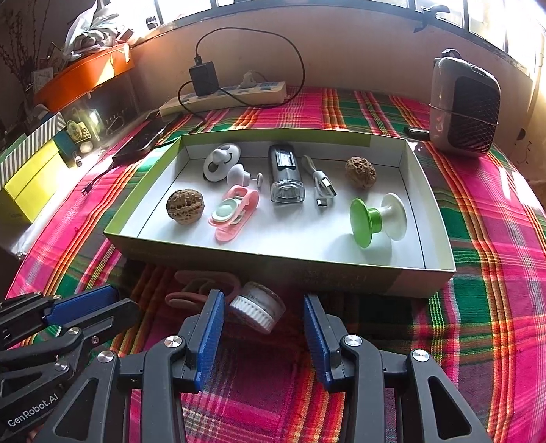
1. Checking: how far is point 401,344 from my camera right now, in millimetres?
About 109 mm.
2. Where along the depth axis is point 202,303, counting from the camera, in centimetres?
Its depth is about 12.5 cm.
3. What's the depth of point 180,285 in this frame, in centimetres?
15.1 cm or so.
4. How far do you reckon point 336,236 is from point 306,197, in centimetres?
Around 4.6 cm.
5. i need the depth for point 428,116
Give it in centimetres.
Estimated at 33.2 cm.
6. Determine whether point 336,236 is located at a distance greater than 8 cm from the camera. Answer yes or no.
Yes
